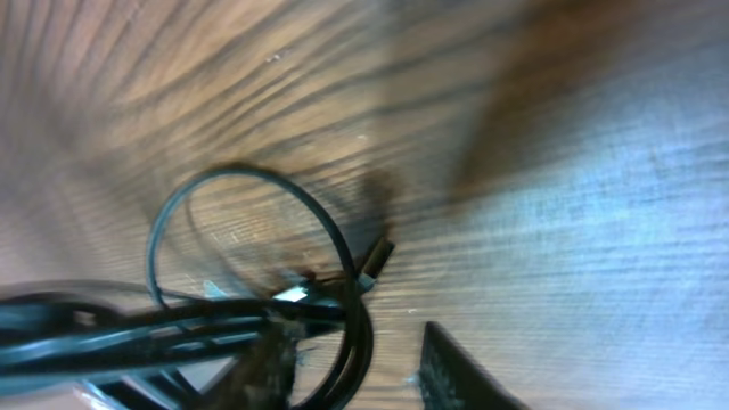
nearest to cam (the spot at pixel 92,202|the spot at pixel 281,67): The spot at pixel 281,67
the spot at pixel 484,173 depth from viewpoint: 9.3 centimetres
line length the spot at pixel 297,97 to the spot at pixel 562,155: 6.8 centimetres
